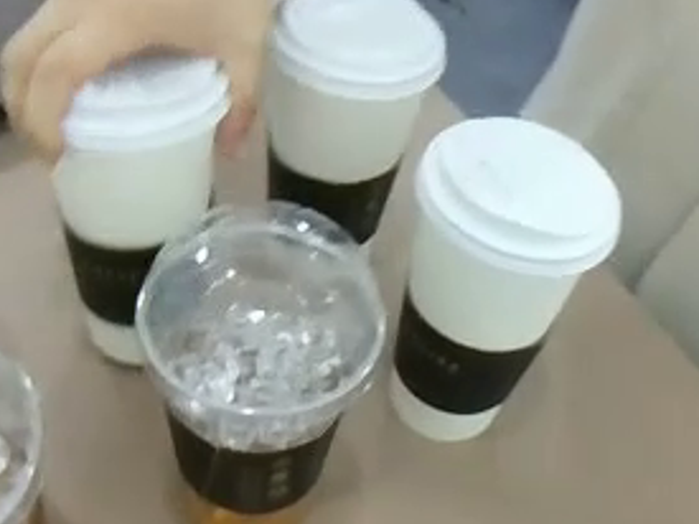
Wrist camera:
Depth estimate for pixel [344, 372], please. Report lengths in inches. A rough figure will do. Around 13 inches
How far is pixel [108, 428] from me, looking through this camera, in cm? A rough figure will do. Around 46 centimetres
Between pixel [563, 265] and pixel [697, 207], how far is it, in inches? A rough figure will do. Around 10 inches
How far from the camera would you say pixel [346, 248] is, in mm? Around 336 millimetres
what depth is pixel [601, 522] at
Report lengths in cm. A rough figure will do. Around 46 centimetres
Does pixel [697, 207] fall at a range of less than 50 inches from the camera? Yes
